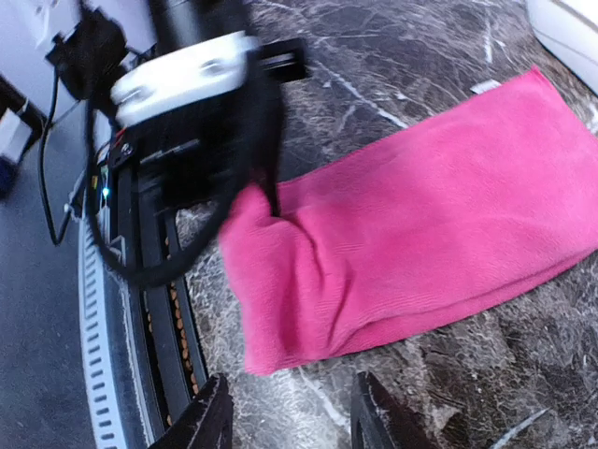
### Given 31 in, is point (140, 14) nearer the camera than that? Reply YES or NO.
YES

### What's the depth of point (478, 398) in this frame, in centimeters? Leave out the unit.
13.5

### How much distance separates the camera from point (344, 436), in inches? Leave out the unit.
5.9

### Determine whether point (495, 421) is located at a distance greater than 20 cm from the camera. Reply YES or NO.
NO

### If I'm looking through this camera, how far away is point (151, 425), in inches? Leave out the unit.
7.2

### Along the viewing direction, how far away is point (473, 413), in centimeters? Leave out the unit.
13.2

